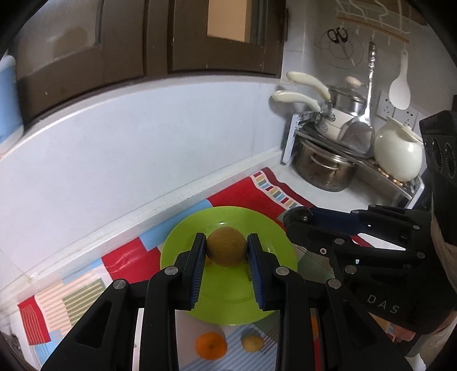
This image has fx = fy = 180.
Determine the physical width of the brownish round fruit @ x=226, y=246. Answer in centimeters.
2.5
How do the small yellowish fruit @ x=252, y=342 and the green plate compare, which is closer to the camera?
small yellowish fruit
